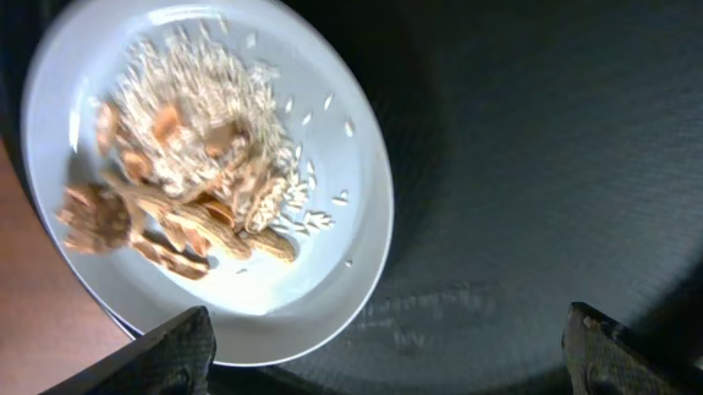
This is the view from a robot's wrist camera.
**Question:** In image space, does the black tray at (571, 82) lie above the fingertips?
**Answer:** Yes.

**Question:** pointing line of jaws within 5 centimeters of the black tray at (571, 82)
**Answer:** No.

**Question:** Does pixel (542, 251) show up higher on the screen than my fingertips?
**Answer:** Yes.

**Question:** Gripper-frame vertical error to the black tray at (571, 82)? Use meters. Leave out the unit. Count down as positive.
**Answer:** -0.040

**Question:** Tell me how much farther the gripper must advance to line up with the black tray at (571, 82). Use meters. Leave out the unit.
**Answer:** 0.088

